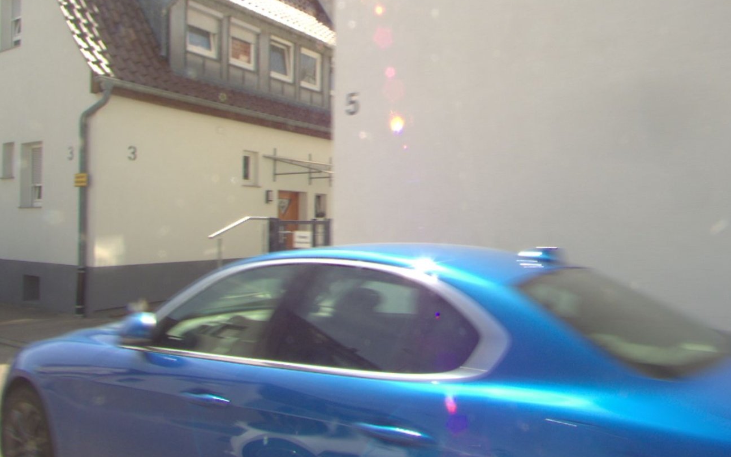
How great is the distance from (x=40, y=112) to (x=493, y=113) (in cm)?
897

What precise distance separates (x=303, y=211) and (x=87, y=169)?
514 cm

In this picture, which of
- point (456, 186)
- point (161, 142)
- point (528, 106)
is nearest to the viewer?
point (528, 106)

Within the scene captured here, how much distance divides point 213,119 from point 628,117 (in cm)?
859

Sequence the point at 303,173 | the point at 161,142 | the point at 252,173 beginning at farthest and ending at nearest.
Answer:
the point at 303,173 → the point at 252,173 → the point at 161,142

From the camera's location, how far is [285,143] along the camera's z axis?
42.3 ft

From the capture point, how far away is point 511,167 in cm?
537

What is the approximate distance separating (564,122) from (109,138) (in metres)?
7.65

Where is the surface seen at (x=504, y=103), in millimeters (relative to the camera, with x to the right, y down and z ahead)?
(1388, -1190, 5412)

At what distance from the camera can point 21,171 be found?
11123mm

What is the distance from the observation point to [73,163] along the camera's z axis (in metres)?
10.0

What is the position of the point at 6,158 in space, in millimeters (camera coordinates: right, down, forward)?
(-6980, -1319, 11571)

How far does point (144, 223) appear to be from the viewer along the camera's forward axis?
10.2 m

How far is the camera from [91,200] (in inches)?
379

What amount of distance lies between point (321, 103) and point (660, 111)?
10.7m

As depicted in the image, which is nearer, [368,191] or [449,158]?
[449,158]

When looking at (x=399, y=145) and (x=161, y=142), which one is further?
(x=161, y=142)

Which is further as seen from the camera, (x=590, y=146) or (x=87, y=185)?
(x=87, y=185)

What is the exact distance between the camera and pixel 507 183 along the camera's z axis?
5375 millimetres

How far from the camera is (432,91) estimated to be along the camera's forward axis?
589 cm

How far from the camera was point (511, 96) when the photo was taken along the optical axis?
5352mm

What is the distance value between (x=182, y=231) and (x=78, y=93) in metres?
2.83

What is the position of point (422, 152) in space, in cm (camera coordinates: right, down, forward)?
(63, -79, 596)
